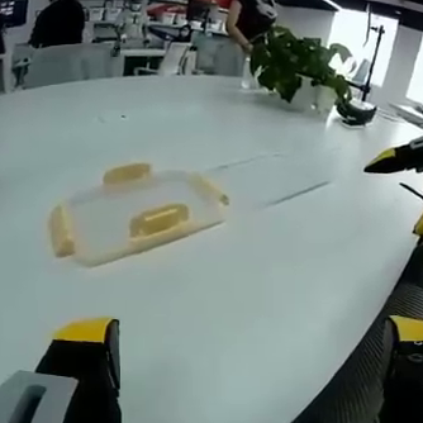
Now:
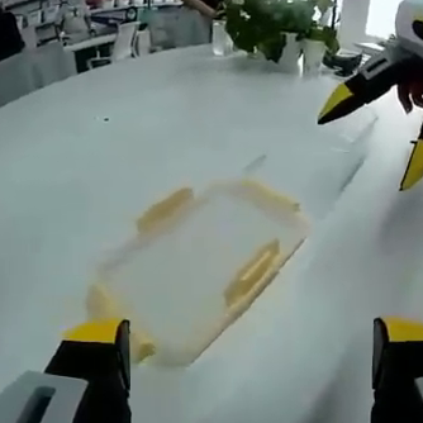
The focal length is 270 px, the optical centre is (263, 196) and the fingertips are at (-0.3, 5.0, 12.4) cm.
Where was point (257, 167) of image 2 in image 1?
[216, 171]
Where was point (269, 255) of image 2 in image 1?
[174, 212]
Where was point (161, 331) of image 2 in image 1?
[86, 245]
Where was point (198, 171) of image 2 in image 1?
[170, 163]
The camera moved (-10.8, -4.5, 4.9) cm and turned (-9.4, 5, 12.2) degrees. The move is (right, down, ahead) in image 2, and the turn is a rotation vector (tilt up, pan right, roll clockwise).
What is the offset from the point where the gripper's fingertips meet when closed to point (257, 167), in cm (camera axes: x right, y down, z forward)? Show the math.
Match in image 1: (216, 171)
Lens distortion: small
Without the rotation = (216, 171) rotated by (9.4, -5, -12.2) degrees = (181, 138)
Parallax in x = 181 - 257 = -76 px
Pixels from centre = 181 - 263 = -82 px
Depth = (focal length * move right - pixels from centre * move ahead) / parallax = (270 * (-10.8) - (-82) * 4.9) / (-76) = (-2916 - (-401.8)) / (-76) = -2514.2 / (-76) = 33.1 cm
Right of the camera = (x - centre x) * depth / focal length = (257 - 263) * 33.1 / 270 = -0.7 cm
Down from the camera = (y - centre y) * depth / focal length = (167 - 196) * 33.1 / 270 = -3.6 cm
Offset = (right, down, depth) - fingertips = (-0.7, -3.6, 33.1) - (-0.3, 5.0, 12.4) = (-0.4, -8.6, 20.7) cm
Between the fingers? no
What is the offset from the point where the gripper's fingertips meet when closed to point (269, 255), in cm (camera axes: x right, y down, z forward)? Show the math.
Match in image 1: (174, 212)
Lens distortion: small
Without the rotation = (174, 212) rotated by (9.4, -5, -12.2) degrees = (148, 189)
Parallax in x = 148 - 269 = -121 px
Pixels from centre = 148 - 263 = -115 px
Depth = (focal length * move right - pixels from centre * move ahead) / parallax = (270 * (-10.8) - (-115) * 4.9) / (-121) = (-2916 - (-563.5)) / (-121) = -2352.5 / (-121) = 19.4 cm
Right of the camera = (x - centre x) * depth / focal length = (269 - 263) * 19.4 / 270 = 0.4 cm
Down from the camera = (y - centre y) * depth / focal length = (255 - 196) * 19.4 / 270 = 4.2 cm
Offset = (right, down, depth) - fingertips = (0.4, 4.2, 19.4) - (-0.3, 5.0, 12.4) = (0.7, -0.8, 7.0) cm
Between the fingers? no
